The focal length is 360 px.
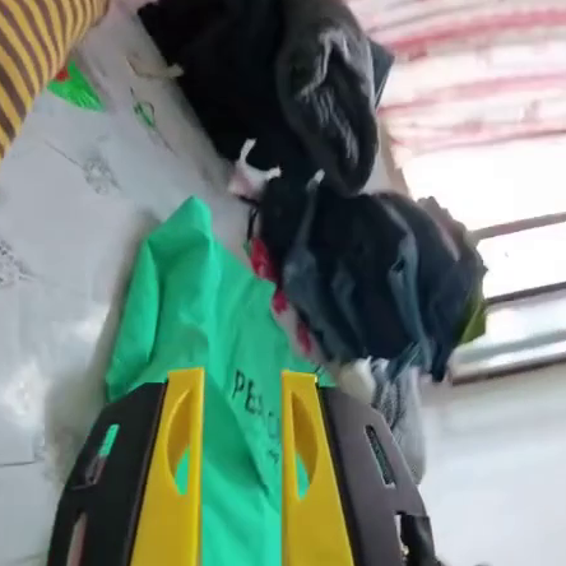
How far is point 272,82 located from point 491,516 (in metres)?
2.78

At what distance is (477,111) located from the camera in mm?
1824

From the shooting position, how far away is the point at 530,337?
261.0 centimetres

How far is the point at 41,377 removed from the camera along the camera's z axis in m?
0.21

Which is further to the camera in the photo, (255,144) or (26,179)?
(255,144)

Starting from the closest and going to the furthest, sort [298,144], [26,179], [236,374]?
1. [26,179]
2. [236,374]
3. [298,144]

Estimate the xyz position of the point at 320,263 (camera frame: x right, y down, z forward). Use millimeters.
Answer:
(79, -43, 768)

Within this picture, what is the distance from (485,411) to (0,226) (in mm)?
3096

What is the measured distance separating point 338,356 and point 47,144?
819 mm

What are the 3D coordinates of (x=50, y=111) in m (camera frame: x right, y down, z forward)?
(-0.219, -0.184, 0.297)

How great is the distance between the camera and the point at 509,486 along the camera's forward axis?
203.3 centimetres

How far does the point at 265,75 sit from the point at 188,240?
35.1 cm

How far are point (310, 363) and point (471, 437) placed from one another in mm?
2335

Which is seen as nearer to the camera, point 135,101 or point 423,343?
point 135,101

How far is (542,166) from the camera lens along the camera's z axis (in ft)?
7.00

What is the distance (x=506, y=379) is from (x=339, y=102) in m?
2.85

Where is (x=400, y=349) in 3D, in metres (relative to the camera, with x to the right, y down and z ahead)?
(0.281, 0.148, 0.821)

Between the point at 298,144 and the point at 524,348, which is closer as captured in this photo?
the point at 298,144

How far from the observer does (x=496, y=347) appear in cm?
269.2

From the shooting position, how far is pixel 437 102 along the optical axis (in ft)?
6.06

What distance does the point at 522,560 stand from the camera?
5.295 ft

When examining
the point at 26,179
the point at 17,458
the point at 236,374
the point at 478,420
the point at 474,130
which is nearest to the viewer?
the point at 17,458

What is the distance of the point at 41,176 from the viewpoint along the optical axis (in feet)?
0.88
